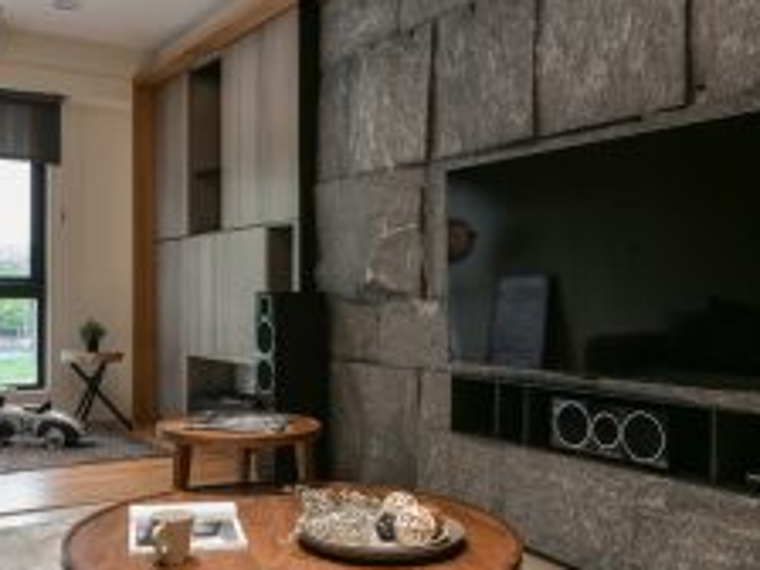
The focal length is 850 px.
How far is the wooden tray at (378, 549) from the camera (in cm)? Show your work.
Edges: (303, 548), (466, 541)
Real size ≈ 36.7 cm
Size in pixels = √((466 − 303)² + (548 − 541)²) = 163 px
Distance from the camera = focal length × real size / size in pixels = 850 × 36.7 / 163 = 191.4 cm
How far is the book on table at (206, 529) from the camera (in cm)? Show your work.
Edges: (127, 528), (242, 525)
Real size ≈ 29.1 cm
Size in pixels = √((242 − 127)² + (528 − 525)²) = 115 px
Distance from the camera = focal length × real size / size in pixels = 850 × 29.1 / 115 = 215.1 cm
